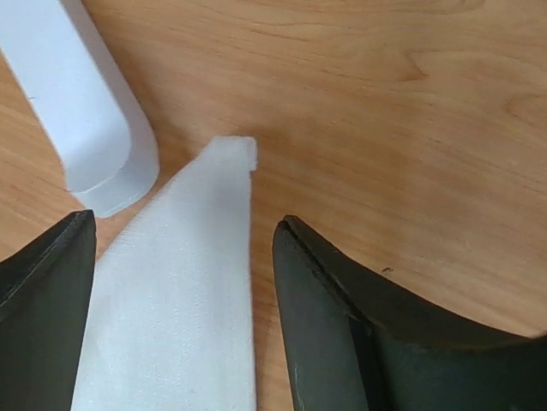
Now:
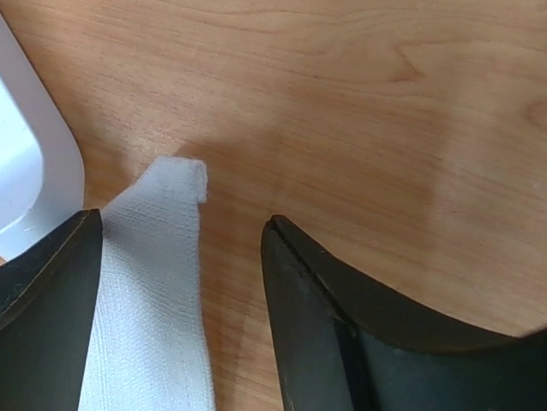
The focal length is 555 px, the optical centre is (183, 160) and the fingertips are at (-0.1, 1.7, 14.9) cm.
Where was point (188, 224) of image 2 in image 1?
[241, 189]
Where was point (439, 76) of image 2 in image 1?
[439, 77]
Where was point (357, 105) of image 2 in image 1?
[375, 99]
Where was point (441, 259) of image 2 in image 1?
[439, 222]
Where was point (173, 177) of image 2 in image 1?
[229, 151]
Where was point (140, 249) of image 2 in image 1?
[197, 214]
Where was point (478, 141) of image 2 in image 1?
[469, 128]
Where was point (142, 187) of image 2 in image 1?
[202, 160]
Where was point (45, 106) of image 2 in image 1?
[127, 94]
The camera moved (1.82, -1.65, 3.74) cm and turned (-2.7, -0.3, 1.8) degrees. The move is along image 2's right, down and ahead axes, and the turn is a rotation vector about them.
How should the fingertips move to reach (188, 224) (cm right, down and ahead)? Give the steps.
In image 1: (241, 189)
Lens distortion: small
Corrected for the turn = (241, 189) rotated by (2.7, 0.3, -1.8) degrees = (244, 161)
Parallax in y = 161 - 224 = -63 px
Pixels from centre = 161 - 160 = 1 px
Depth = (focal length · move down - pixels from centre · move ahead) / parallax = (555 · (-1.65) - 1 · 3.74) / (-63) = (-915.75 - 3.74) / (-63) = -919.49 / (-63) = 14.6 cm
Right of the camera = (x - centre x) · depth / focal length = (188 - 183) · 14.6 / 555 = 0.1 cm
Down from the camera = (y - centre y) · depth / focal length = (224 - 160) · 14.6 / 555 = 1.7 cm
Offset = (right, down, depth) - fingertips = (0.1, 1.7, 14.6) - (-0.1, 1.7, 14.9) = (0.2, 0.0, -0.3) cm
Would the fingertips close on that exact spot? yes
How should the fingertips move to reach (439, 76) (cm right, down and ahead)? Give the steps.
In image 1: (439, 77)
Lens distortion: small
Corrected for the turn = (439, 77) rotated by (2.7, 0.3, -1.8) degrees = (442, 42)
Parallax in y = 42 - 76 = -34 px
Pixels from centre = 42 - 160 = -118 px
Depth = (focal length · move down - pixels from centre · move ahead) / parallax = (555 · (-1.65) - (-118) · 3.74) / (-34) = (-915.75 - (-441.32)) / (-34) = -474.43 / (-34) = 14.0 cm
Right of the camera = (x - centre x) · depth / focal length = (439 - 183) · 14.0 / 555 = 6.5 cm
Down from the camera = (y - centre y) · depth / focal length = (76 - 160) · 14.0 / 555 = -2.1 cm
Offset = (right, down, depth) - fingertips = (6.5, -2.1, 14.0) - (-0.1, 1.7, 14.9) = (6.6, -3.8, -0.9) cm
Would the fingertips close on that exact spot? no
